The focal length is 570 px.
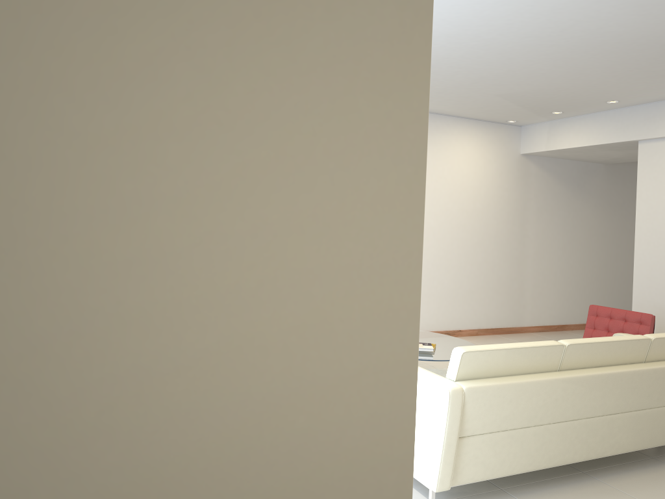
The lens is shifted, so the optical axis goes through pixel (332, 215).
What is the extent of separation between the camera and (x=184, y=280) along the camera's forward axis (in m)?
0.90

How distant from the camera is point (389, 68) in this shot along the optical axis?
3.46 feet

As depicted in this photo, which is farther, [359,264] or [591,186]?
[591,186]

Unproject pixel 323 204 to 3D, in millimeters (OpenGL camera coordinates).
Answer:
(-15, 19, -998)

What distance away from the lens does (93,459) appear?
841mm

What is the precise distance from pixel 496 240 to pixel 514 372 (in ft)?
18.2

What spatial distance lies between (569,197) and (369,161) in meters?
9.11

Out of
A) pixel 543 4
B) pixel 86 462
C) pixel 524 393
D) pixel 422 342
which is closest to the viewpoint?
pixel 86 462

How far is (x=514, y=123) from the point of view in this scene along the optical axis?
28.4 ft

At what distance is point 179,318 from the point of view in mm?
892

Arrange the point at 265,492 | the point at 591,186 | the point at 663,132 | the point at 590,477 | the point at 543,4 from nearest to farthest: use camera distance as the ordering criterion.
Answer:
the point at 265,492 < the point at 590,477 < the point at 543,4 < the point at 663,132 < the point at 591,186

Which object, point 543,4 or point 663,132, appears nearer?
point 543,4

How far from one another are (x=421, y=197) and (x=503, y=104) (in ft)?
22.3

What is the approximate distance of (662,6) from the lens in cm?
403

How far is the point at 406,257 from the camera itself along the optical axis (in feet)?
3.52

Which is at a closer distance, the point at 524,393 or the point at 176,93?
the point at 176,93

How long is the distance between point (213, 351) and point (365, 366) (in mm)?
281

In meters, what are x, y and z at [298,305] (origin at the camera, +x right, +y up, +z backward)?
(-0.06, -0.15, -0.98)

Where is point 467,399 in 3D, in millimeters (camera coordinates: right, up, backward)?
(723, -981, -3070)

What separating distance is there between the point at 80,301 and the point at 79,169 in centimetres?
19

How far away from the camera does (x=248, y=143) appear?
939 millimetres

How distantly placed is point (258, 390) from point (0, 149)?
53 cm

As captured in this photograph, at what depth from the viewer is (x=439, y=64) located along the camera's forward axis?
572 cm
